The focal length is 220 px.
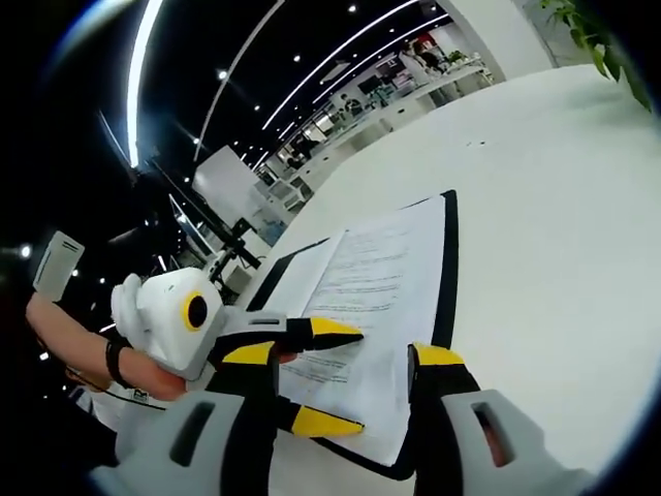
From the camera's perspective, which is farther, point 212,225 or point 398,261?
point 212,225

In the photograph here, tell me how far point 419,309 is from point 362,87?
5.963m

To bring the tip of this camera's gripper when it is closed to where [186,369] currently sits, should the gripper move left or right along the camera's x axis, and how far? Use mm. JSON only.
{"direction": "left", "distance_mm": 103}

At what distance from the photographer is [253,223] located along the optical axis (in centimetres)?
413.1

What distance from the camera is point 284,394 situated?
19.8cm

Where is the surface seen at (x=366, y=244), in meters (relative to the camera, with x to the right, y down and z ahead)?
(0.039, -0.011, 0.312)

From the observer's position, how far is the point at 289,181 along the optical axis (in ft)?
10.513

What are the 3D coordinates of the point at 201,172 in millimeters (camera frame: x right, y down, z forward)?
(-2896, -1700, 3732)

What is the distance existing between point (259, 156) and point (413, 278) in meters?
5.735

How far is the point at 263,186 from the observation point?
3714 millimetres

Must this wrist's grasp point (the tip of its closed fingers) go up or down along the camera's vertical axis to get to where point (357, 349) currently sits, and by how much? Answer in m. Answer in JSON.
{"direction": "down", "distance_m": 0.027}

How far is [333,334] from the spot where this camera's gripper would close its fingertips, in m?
0.057

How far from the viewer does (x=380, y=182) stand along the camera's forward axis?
1.604ft

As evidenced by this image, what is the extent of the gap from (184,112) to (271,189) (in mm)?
2124

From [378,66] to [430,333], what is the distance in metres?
5.450

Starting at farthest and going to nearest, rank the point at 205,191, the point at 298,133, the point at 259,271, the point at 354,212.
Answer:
1. the point at 298,133
2. the point at 205,191
3. the point at 259,271
4. the point at 354,212

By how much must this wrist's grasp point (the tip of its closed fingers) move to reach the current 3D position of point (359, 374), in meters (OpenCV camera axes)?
(0.014, 0.040, 0.036)

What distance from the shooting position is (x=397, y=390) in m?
0.129

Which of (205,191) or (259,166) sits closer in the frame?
(205,191)

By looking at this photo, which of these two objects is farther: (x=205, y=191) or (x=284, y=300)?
(x=205, y=191)

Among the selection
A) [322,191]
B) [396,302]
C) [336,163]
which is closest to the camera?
[396,302]

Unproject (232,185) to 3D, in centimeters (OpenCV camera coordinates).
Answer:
(-223.2, -141.1, 406.7)

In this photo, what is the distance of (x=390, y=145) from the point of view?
27.69 inches

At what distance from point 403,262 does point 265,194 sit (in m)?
3.803

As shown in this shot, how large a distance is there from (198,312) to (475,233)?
253 millimetres

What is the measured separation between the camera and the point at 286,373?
0.222m

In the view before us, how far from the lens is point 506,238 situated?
158mm
